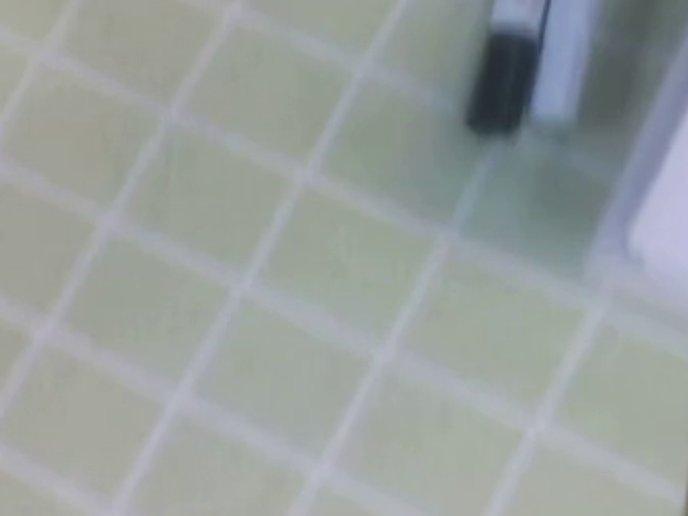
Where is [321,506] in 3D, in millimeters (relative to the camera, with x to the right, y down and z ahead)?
(-6, 70, 347)

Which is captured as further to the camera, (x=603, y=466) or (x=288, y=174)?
(x=288, y=174)

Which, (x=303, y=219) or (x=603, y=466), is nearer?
(x=603, y=466)

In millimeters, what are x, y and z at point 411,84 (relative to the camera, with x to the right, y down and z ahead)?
(20, -53, 376)

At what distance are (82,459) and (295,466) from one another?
0.206ft

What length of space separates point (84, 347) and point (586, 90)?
16.8 cm

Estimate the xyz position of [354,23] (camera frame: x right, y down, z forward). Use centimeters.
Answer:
(0.3, -7.3, 38.3)

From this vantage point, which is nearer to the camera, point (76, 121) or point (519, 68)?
point (519, 68)

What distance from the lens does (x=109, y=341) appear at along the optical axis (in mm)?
367

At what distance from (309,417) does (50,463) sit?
0.255ft

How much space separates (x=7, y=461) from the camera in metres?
0.361

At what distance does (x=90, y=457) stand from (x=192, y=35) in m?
0.135

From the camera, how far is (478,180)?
36.5cm

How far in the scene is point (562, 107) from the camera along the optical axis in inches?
14.30

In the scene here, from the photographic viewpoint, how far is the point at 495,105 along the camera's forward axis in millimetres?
359

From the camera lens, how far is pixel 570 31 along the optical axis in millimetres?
366

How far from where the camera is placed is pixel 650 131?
0.313m

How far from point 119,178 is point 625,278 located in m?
0.160

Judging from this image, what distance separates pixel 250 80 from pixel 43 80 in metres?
0.067

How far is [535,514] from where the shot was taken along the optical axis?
339 mm

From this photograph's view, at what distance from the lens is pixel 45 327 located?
0.370 m
